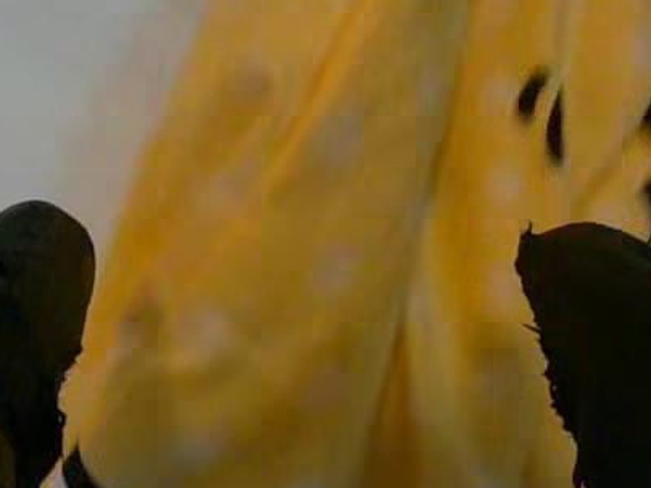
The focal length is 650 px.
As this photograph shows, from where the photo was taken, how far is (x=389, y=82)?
0.151 meters

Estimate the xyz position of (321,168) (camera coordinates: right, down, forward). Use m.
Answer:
(-0.001, -0.017, 0.143)

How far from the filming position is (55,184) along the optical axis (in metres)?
0.193

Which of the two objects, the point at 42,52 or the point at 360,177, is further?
the point at 42,52

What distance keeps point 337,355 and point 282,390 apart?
15 mm

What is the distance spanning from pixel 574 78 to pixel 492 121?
31 millimetres

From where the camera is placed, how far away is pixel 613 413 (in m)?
0.087

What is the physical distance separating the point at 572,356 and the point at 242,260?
0.069 m

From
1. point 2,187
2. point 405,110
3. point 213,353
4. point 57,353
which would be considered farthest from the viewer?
point 2,187

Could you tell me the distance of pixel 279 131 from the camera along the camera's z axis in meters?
0.147

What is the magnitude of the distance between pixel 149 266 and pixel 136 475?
0.142ft

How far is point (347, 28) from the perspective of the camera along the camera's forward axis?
0.144 meters

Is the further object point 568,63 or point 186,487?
point 568,63

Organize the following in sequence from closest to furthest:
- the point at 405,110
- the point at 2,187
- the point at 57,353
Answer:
the point at 57,353
the point at 405,110
the point at 2,187

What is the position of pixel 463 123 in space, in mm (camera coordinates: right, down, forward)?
(37, -33, 180)

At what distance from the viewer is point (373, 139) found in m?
0.150

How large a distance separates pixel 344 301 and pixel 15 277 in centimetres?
8.6

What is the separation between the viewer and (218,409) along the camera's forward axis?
0.129 metres

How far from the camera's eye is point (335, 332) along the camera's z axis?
0.494 ft

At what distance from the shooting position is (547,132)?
0.185 m

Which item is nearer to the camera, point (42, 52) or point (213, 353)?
point (213, 353)

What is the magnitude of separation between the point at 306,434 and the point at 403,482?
3.6 cm

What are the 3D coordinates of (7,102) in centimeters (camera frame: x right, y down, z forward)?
(-10.4, -4.6, 20.1)
